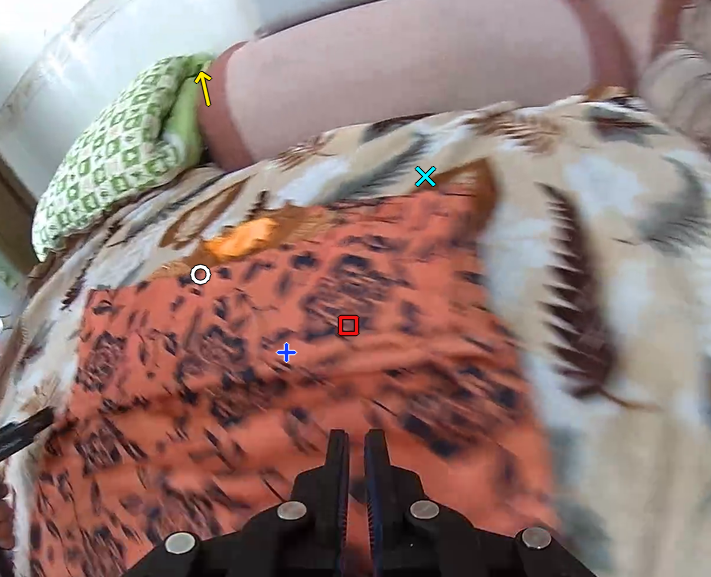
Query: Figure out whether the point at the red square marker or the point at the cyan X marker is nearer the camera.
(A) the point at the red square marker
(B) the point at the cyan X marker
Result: A
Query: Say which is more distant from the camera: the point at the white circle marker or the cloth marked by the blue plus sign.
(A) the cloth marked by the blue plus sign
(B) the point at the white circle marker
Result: B
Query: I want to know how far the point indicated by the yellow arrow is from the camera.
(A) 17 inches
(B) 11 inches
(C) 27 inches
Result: C
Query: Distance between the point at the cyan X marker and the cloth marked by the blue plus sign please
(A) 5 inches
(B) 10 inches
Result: B
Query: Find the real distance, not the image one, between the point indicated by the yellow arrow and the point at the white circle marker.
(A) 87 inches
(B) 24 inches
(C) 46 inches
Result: B
